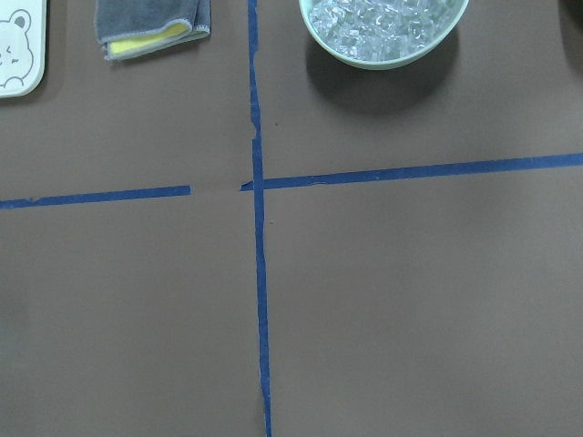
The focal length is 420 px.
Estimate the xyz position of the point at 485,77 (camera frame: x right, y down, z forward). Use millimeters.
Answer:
(166, -120, 362)

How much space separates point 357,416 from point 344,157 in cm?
23.5

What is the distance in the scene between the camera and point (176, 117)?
0.43m

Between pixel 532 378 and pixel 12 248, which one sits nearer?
pixel 532 378

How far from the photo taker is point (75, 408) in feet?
1.47

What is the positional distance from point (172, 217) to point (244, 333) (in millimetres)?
137

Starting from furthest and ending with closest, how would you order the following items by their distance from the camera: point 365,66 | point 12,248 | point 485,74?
1. point 12,248
2. point 485,74
3. point 365,66

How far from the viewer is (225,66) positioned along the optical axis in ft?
1.38

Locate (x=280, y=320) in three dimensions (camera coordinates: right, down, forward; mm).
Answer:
(-12, 97, 397)

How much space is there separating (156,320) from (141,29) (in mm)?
294

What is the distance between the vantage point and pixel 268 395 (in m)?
0.40

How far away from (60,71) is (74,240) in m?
0.19

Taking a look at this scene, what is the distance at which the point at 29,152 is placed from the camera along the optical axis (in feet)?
1.55

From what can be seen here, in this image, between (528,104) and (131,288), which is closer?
(528,104)

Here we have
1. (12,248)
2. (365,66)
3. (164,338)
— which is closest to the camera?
(365,66)

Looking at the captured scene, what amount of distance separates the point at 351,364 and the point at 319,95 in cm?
25.0

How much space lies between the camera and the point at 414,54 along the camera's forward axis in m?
0.32

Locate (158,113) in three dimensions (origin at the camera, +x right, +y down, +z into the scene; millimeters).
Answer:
(-138, -108, 436)

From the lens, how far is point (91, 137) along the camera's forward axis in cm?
45.5

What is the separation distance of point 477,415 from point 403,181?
208 mm

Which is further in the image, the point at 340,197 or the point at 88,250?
the point at 88,250

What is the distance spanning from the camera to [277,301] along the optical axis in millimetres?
398

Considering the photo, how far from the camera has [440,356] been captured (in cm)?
36.2
